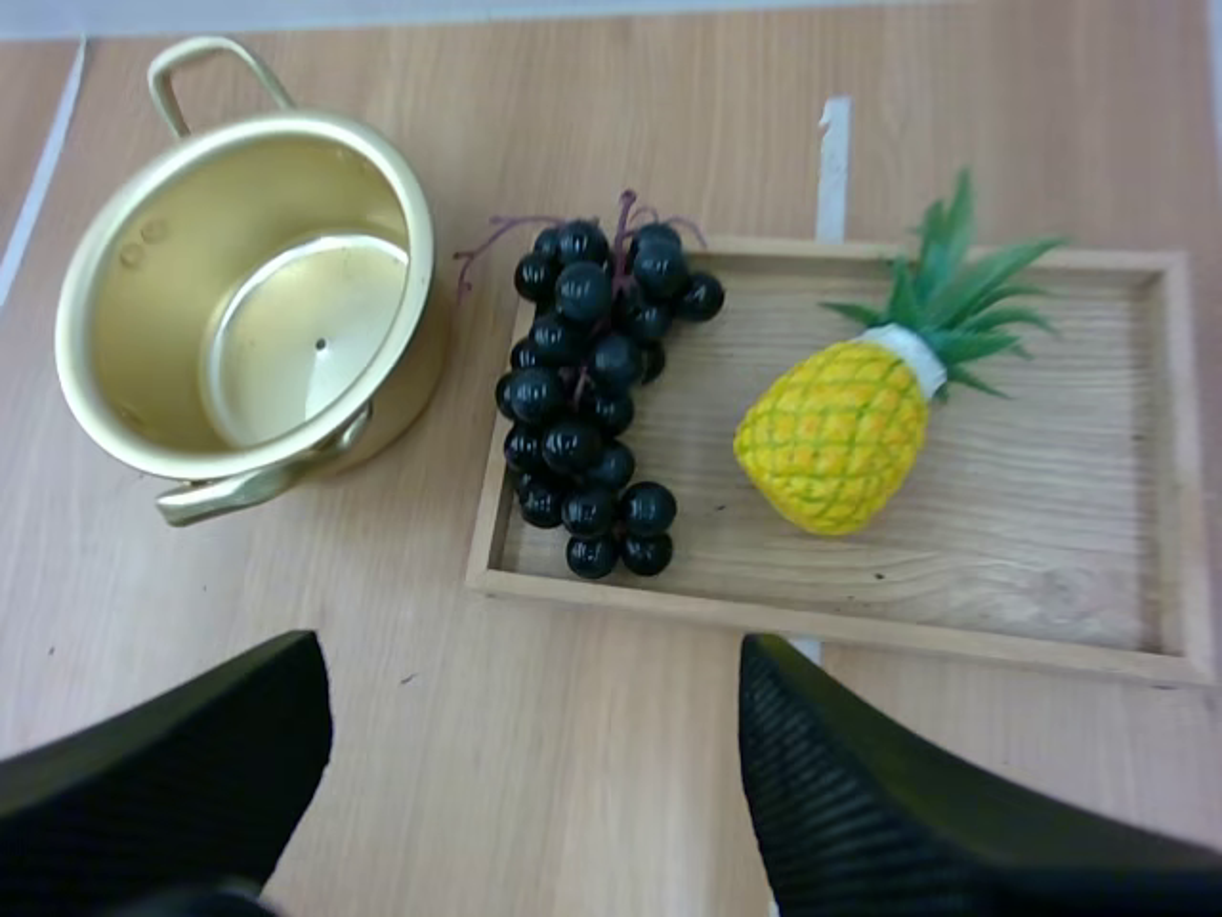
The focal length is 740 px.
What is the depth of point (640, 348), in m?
0.272
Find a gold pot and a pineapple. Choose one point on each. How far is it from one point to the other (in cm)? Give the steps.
Gold pot: at (252, 329), depth ≈ 36.2 cm
Pineapple: at (829, 440), depth ≈ 24.1 cm
Gap in the image plane ≈ 25.6 cm
Depth gap = 36.2 - 24.1 = 12.1 cm
Total distance = sqrt(gap in the image plane^2 + depth gap^2) = sqrt(25.6^2 + 12.1^2) = 28.3 cm
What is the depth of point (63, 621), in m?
0.347
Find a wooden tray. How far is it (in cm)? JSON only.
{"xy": [1041, 535], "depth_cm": 27.5}
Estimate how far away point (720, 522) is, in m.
0.298
